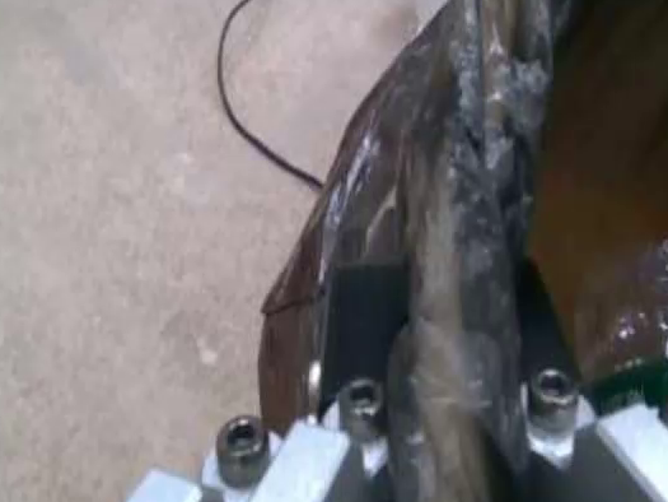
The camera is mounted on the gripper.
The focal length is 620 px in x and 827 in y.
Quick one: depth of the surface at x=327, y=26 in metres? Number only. 1.012
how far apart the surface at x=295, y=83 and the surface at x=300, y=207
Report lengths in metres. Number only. 0.211
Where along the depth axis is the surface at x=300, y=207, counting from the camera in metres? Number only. 0.779
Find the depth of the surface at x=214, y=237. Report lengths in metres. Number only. 0.775
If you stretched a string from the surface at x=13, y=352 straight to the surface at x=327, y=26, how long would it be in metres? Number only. 0.580
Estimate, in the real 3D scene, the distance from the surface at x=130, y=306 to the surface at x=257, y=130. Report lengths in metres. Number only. 0.263
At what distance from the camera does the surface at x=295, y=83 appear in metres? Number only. 0.931
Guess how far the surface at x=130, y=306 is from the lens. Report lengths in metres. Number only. 0.731
